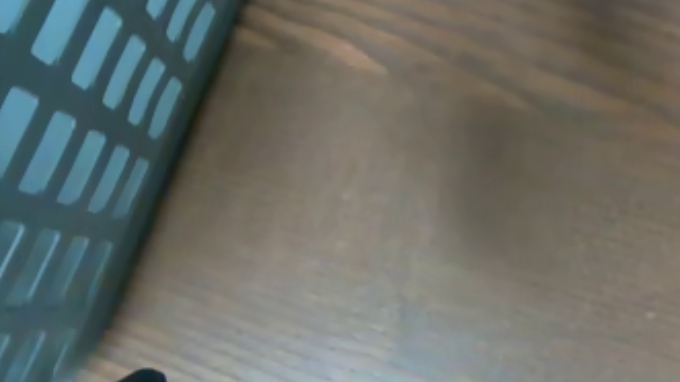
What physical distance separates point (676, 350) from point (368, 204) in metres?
0.16

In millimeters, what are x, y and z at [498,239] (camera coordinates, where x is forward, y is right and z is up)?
(307, 74, -23)

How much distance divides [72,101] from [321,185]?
0.431 ft

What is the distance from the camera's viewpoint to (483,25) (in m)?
0.33

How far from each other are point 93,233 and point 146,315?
0.07m

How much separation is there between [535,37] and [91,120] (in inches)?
8.11

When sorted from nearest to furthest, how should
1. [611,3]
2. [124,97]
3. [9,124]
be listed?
[9,124], [124,97], [611,3]

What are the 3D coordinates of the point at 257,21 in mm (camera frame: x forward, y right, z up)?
(352, -41, 88)

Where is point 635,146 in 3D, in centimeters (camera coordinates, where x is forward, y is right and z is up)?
(30.3, 14.2, 2.1)

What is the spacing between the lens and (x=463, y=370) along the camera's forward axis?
298 millimetres

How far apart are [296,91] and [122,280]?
0.12 m

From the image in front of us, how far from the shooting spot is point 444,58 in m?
0.33

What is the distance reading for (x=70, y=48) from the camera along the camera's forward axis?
211mm

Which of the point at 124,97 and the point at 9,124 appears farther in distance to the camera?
the point at 124,97

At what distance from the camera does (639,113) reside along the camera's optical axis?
0.31m

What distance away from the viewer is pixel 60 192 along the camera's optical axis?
237 mm

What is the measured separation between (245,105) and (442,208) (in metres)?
0.11

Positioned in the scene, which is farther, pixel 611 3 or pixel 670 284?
pixel 611 3

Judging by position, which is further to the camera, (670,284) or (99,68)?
(670,284)

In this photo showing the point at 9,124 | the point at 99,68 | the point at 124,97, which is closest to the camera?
the point at 9,124

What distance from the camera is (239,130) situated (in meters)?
0.34

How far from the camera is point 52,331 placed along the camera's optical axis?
27.1 cm

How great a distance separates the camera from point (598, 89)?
1.023 feet
